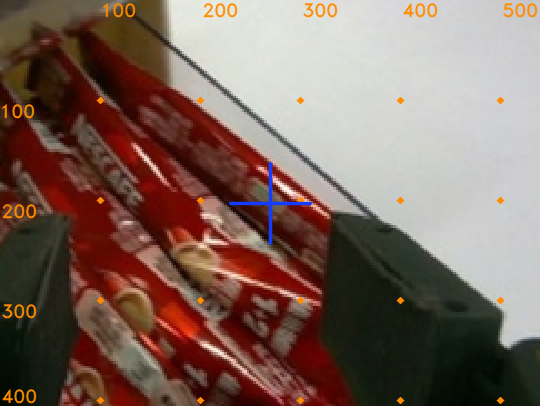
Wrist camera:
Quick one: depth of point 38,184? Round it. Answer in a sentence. I'd estimate 16 cm.
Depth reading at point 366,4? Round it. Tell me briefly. 37 cm, roughly.
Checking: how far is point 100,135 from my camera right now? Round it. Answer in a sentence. It's about 17 cm away.
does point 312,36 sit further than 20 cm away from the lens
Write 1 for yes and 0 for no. 1
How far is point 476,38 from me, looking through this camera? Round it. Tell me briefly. Maybe 35 cm.
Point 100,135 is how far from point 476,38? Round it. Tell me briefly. About 25 cm, straight-line.
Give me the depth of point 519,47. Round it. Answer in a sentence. It's about 34 cm away.
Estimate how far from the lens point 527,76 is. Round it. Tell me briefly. Roughly 32 cm.
